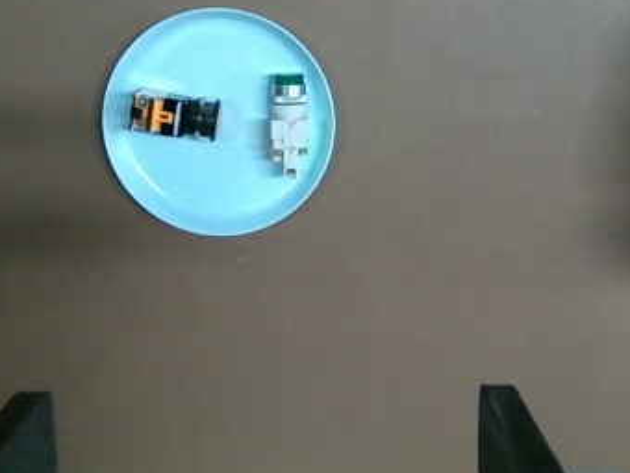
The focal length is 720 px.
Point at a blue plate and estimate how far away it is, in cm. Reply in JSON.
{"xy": [212, 201], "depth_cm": 60.2}
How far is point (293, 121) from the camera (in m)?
0.560
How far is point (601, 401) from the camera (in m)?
0.651
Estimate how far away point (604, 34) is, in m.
0.586
